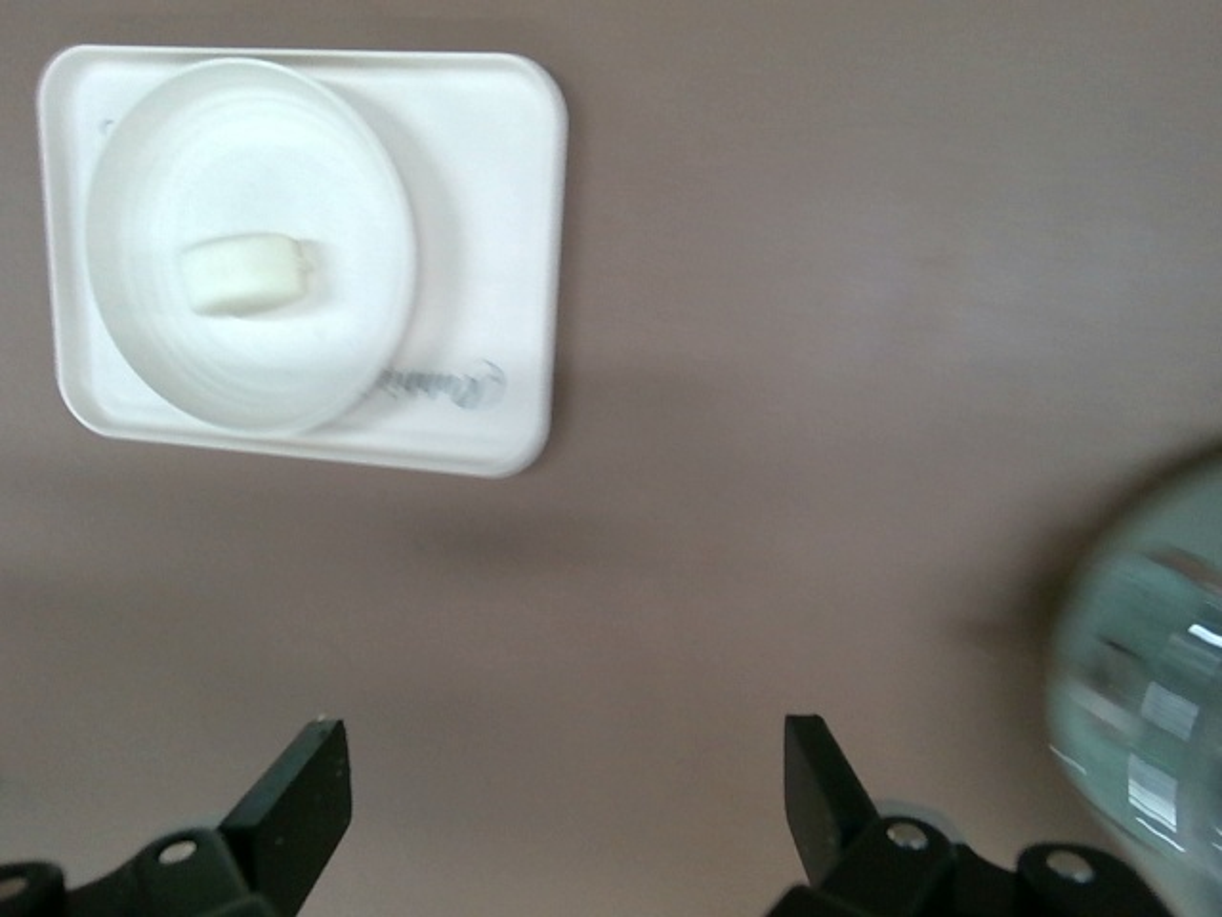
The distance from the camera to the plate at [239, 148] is 41 centimeters.
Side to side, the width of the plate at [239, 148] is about 20 centimeters.
